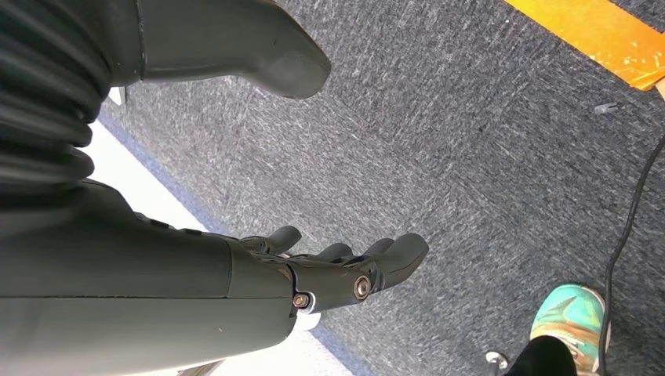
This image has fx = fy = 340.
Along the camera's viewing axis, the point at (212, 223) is 133.2cm out.
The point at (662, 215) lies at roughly 56.4cm from the camera.
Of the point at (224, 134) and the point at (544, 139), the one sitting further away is the point at (224, 134).
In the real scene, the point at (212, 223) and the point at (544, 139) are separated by 114.2cm, point to point.
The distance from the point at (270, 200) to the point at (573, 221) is 79.6cm.
